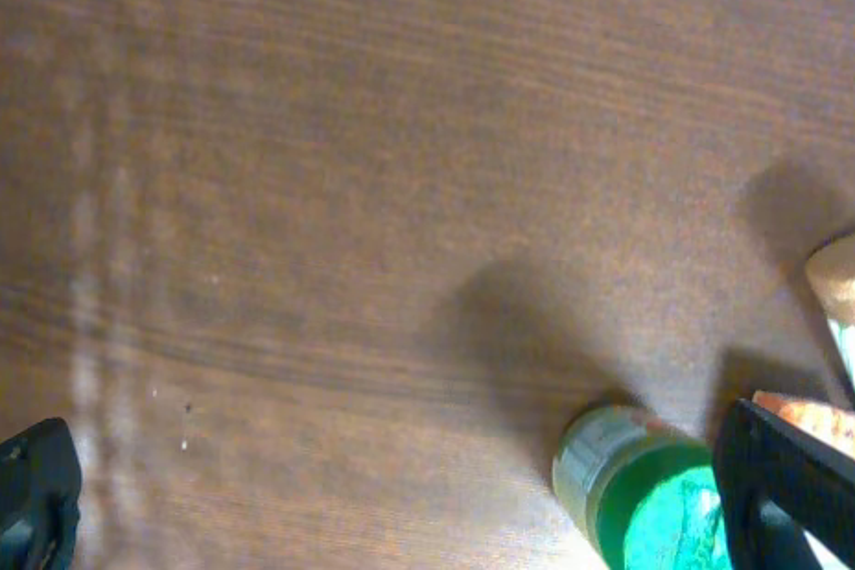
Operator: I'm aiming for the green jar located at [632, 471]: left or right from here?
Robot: Right!
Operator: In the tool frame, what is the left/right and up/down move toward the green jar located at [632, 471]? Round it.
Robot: Move the gripper 0.10 m right and 0.12 m down.
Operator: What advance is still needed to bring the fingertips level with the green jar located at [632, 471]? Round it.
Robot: Something like 0.10 m.
